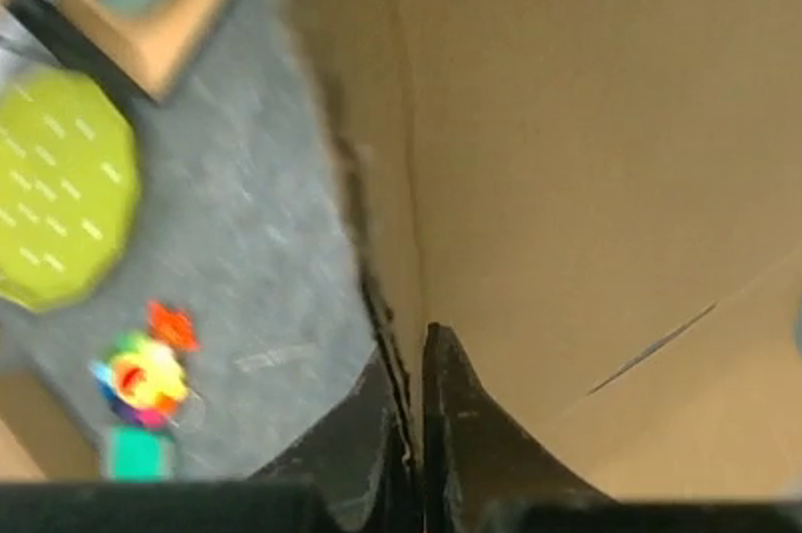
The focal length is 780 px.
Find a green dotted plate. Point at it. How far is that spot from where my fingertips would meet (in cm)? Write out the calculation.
Where the fingertips would meet: at (420, 345), depth ≈ 14.9 cm
Green dotted plate: at (48, 189), depth ≈ 65.0 cm
Forward = object depth − fingertip depth = 65.0 − 14.9 = 50.1 cm
Right of the fingertips ≈ -31.7 cm
Down from the fingertips ≈ -6.7 cm
Straight-line distance = √(forward² + right² + down²) = √(50.1² + (-31.7)² + (-6.7)²) = 59.7 cm
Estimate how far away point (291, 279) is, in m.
0.562
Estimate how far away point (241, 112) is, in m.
0.593
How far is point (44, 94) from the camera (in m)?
0.650
